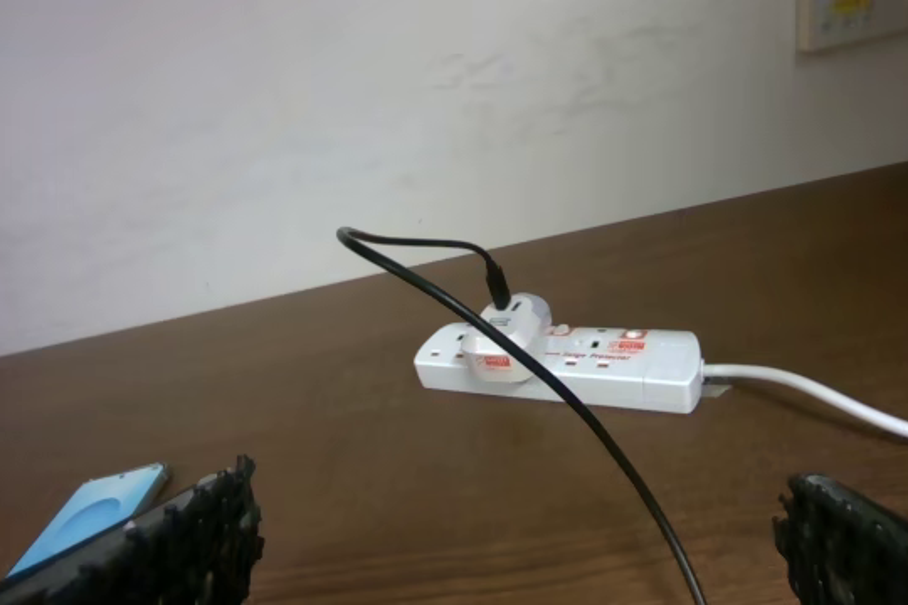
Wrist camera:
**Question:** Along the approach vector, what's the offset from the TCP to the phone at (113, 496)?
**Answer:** 21cm along the approach axis.

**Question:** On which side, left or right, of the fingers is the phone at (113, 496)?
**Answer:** Left, as far as I can tell.

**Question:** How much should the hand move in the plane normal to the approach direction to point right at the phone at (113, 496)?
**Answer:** Move 28cm left and 21cm down.

